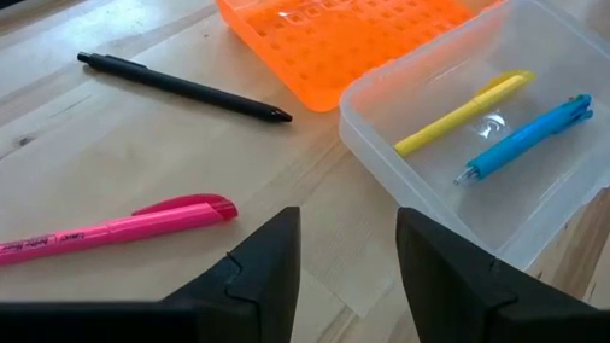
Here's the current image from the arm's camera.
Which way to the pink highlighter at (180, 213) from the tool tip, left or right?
left
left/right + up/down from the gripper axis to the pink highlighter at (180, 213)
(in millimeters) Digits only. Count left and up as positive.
[82, -39]
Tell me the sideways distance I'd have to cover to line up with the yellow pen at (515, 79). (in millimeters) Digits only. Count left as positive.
-137
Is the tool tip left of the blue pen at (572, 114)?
Yep
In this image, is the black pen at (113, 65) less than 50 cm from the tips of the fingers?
Yep
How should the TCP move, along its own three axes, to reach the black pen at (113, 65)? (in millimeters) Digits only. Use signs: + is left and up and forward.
[143, 27, 159]
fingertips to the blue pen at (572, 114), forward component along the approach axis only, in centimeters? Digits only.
17.6
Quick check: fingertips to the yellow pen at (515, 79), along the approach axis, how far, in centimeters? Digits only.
19.9
